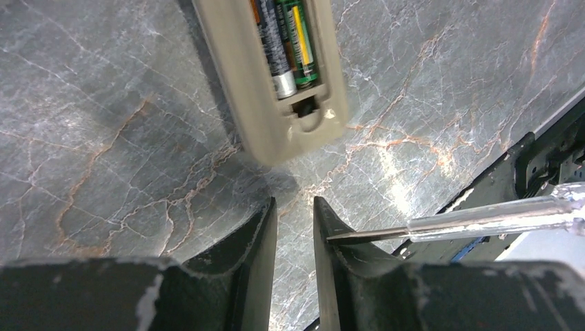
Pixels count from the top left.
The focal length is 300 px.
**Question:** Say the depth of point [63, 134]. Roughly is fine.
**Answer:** It's 10 cm away.

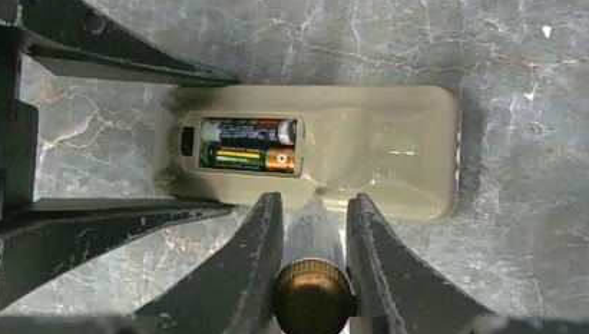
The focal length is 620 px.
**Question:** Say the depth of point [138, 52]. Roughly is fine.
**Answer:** It's 22 cm away.

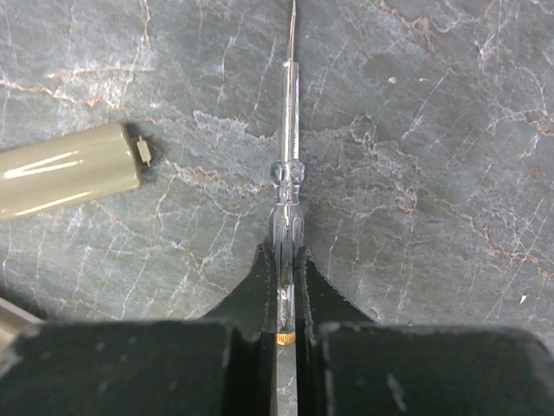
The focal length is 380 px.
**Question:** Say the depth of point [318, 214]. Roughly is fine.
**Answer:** It's 15 cm away.

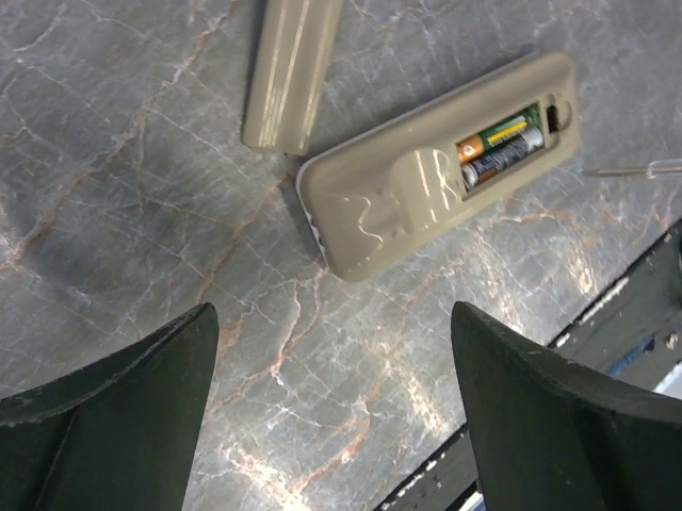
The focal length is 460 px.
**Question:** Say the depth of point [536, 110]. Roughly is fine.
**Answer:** It's 19 cm away.

